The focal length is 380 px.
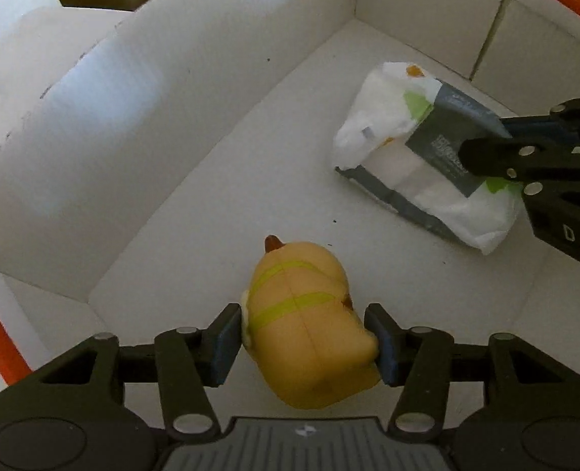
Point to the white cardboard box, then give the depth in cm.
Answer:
[187,168], 21.5 cm

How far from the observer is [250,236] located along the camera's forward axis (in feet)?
0.67

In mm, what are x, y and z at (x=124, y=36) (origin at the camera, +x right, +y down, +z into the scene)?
(-66, -77, 123)

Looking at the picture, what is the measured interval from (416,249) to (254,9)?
0.15 meters

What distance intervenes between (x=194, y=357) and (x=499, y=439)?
3.13 inches

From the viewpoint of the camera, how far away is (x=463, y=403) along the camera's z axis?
167 millimetres

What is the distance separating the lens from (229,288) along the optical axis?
0.649ft

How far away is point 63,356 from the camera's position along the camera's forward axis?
81mm

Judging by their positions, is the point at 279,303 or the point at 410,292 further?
the point at 410,292

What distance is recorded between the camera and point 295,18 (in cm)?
20.0

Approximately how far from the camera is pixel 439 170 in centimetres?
17.9

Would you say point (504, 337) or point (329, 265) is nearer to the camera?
point (504, 337)

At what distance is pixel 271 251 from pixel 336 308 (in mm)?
41

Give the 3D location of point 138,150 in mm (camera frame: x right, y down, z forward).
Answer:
(-74, -41, 171)

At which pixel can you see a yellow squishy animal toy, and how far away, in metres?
(309, 330), 0.119 metres

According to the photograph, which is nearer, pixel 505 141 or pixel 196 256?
pixel 505 141

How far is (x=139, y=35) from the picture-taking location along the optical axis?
0.422 feet

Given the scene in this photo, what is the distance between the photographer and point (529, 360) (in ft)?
0.25

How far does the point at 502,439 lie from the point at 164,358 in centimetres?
7.7
